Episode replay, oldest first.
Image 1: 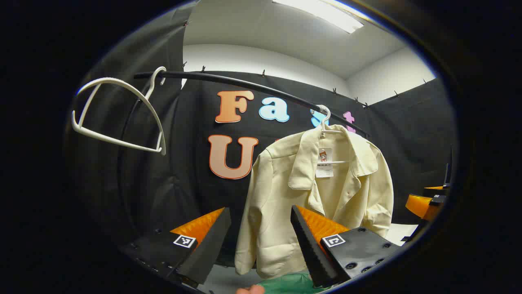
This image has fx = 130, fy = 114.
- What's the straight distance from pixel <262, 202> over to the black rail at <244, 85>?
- I'd say 32.9 cm.
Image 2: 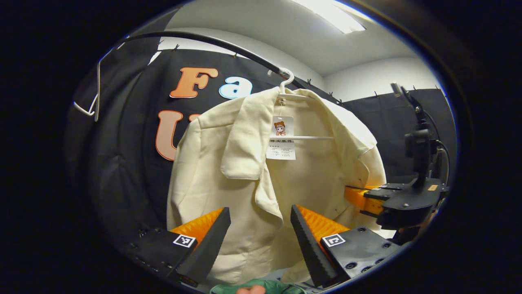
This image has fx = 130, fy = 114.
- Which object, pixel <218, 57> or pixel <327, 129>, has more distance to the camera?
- Pixel <218, 57>, I'd say.
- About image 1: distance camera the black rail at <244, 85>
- About 26.1 cm from the camera.
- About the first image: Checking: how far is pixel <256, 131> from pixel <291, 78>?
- They're about 113.5 cm apart.
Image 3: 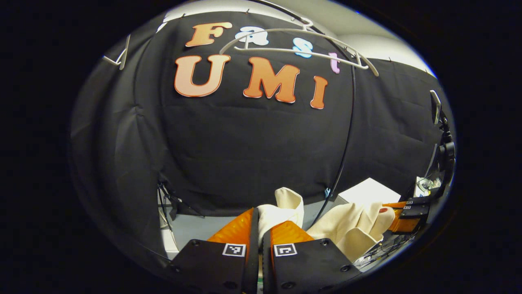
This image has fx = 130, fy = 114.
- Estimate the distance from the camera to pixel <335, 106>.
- 77.5 cm, roughly.
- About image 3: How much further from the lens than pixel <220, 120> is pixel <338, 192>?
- Estimated 35.6 cm.
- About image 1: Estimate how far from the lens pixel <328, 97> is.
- Maybe 96.2 cm.
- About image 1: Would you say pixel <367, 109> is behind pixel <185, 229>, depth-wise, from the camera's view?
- Yes
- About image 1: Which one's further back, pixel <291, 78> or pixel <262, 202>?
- The more distant is pixel <291, 78>.
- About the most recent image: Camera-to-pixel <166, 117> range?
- The depth is 57.1 cm.
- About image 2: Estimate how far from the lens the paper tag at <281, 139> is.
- I'd say 22.7 cm.
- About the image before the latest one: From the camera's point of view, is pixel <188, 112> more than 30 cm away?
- Yes
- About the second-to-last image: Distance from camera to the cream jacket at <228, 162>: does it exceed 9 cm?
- Yes
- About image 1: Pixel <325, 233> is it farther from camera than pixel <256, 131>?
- No
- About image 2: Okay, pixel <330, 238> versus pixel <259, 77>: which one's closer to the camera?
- Pretty sure it's pixel <330, 238>.
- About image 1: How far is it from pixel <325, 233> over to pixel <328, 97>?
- Approximately 119.5 cm.
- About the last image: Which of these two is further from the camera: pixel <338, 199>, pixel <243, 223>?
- Pixel <338, 199>, it's more distant.
